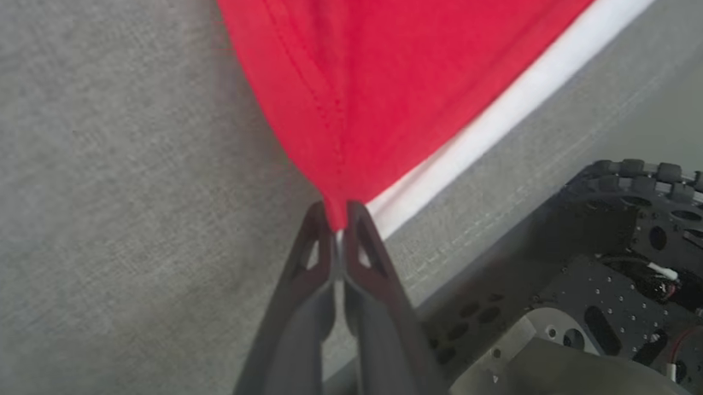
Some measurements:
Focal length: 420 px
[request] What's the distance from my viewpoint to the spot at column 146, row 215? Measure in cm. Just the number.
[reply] 12.2
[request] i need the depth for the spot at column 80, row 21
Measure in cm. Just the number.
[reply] 11.6
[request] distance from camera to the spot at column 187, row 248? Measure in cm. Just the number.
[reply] 12.6
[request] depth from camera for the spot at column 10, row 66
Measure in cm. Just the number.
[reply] 10.9
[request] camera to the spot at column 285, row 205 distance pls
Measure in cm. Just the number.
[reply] 13.8
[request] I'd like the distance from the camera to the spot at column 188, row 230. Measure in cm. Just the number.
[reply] 12.6
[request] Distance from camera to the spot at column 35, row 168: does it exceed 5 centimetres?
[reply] yes
